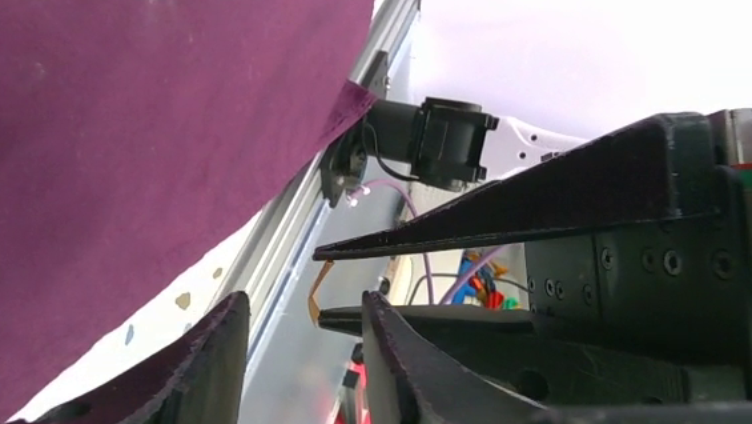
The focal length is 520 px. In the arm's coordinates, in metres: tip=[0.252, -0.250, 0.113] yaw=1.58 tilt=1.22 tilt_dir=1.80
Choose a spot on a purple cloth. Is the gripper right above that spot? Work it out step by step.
Purple cloth: at (127, 56)
Spot straight below the gripper: (306, 294)
Gap right in the image ≈ 0.064 m, ignoring height (the point only appears left of the landing spot because of the viewpoint)
Gap up in the image ≈ 0.033 m
Image right, in the arm's axes = (cos(yaw), sin(yaw)) = (cos(1.58), sin(1.58)) = (-0.009, 1.000)
Image up, in the arm's axes = (-sin(yaw), cos(yaw)) = (-1.000, -0.009)
Move = gap right × image right + gap up × image up = 0.064 × (-0.009, 1.000) + 0.033 × (-1.000, -0.009) = (-0.034, 0.064) m
New position = tip + move = (0.252, -0.250) + (-0.034, 0.064) = (0.218, -0.186) m
Length of the move = √((-0.034)² + 0.064²) = 0.072 m
Lined up (within 0.02 m)? 0.072 ≥ 0.02, so no
